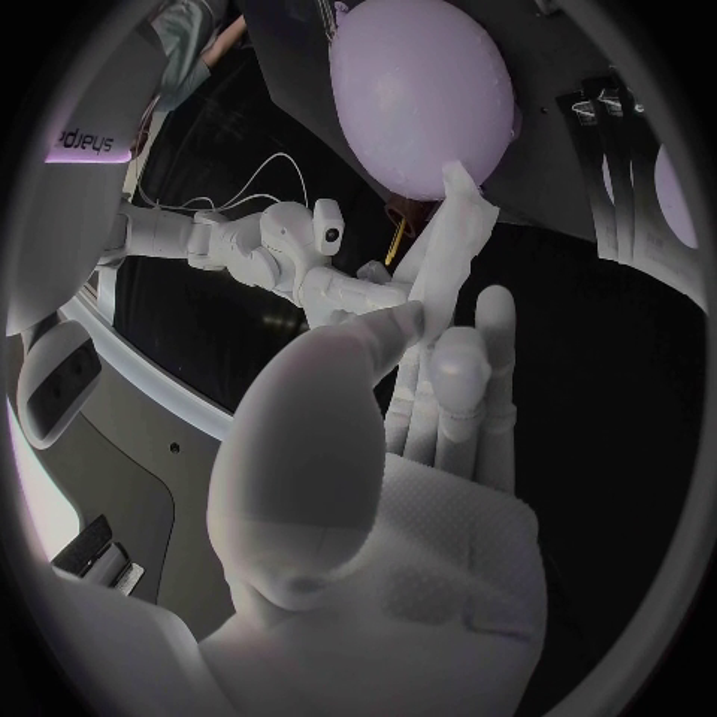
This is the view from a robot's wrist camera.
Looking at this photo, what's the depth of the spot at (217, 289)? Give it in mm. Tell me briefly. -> The z-distance from the camera to the spot at (217, 289) is 1014mm.
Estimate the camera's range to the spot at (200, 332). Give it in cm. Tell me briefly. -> The camera is separated from the spot at (200, 332) by 110.1cm.
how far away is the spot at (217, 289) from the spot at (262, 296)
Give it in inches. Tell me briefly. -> The spot at (262, 296) and the spot at (217, 289) sit about 11.8in from each other.
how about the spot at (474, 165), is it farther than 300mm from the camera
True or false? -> false
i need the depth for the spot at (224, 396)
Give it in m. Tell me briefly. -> In camera coordinates, the spot at (224, 396) has a depth of 1.335m.
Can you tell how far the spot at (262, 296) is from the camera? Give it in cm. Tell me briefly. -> Relative to the camera, the spot at (262, 296) sits at a depth of 108.1cm.
